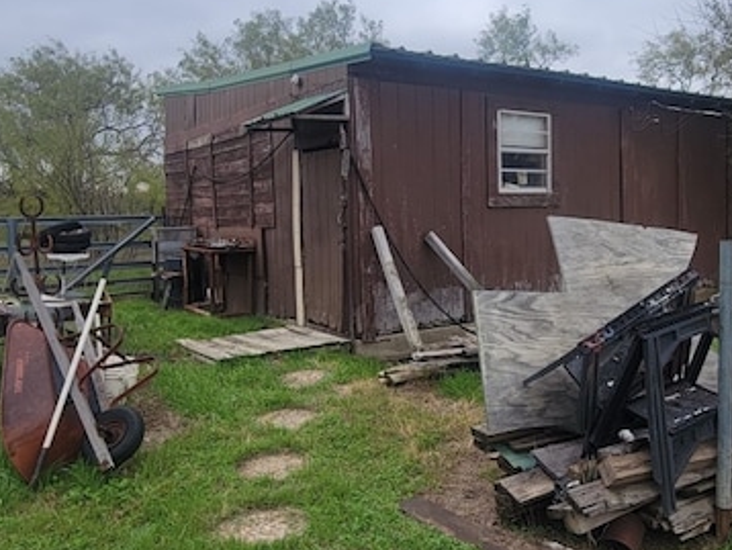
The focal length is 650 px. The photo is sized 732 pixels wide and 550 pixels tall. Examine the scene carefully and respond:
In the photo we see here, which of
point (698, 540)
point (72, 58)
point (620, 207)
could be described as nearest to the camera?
point (698, 540)

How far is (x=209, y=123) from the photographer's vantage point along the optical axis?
976 cm

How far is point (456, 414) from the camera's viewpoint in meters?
4.52

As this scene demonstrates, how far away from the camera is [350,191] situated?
20.9ft

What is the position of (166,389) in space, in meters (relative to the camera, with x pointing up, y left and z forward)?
(-0.84, 1.45, 5.32)

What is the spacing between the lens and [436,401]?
192 inches

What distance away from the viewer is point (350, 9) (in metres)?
29.4

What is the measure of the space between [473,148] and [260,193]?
9.37 ft

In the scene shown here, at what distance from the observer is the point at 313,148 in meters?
7.12

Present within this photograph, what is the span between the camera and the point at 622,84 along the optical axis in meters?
7.39

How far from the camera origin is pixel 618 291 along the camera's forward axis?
124 inches

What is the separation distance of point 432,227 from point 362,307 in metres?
1.11

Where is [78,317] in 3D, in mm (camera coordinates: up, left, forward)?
(-249, 1749, 4475)

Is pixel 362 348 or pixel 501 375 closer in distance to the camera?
pixel 501 375

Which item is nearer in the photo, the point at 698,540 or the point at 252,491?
the point at 698,540

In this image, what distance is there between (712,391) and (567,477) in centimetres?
90

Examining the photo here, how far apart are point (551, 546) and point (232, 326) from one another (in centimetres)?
565

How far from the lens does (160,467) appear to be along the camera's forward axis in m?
3.91

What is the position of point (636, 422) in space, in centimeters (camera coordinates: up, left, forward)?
(-67, -124, 286)

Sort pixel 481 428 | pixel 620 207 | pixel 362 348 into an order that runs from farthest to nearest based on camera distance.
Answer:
pixel 620 207 → pixel 362 348 → pixel 481 428

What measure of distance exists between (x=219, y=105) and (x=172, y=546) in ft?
24.4

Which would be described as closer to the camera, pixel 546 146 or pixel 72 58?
pixel 546 146

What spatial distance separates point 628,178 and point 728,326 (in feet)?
19.6
